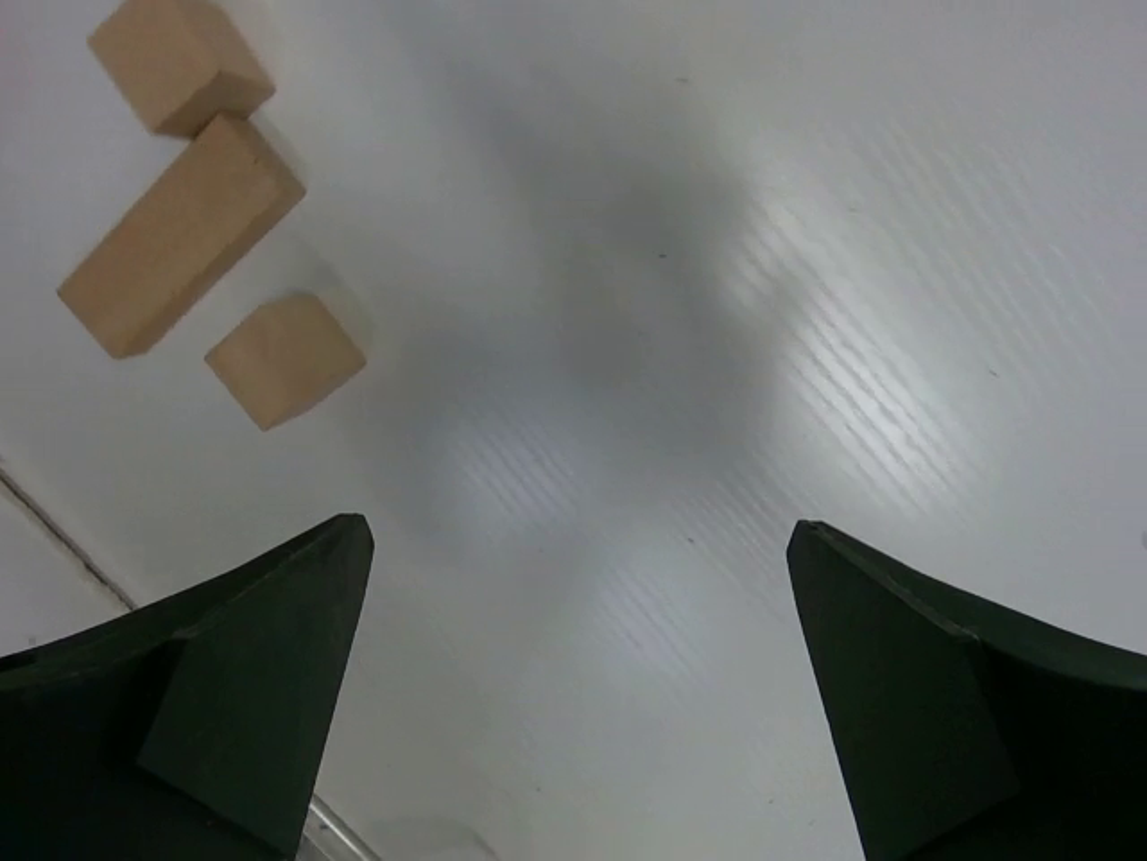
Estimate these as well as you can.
The small tan block seen at (289,354) measures 4.0 cm across.
The distance between the camera and the small tan block seen at (289,354) comes out to 21.4 cm.
The range from the camera to the long tan block seen at (228,189) is 21.7 cm.
The Euclidean distance from the small tan block seen at (289,354) to the long tan block seen at (228,189) measures 5.6 cm.
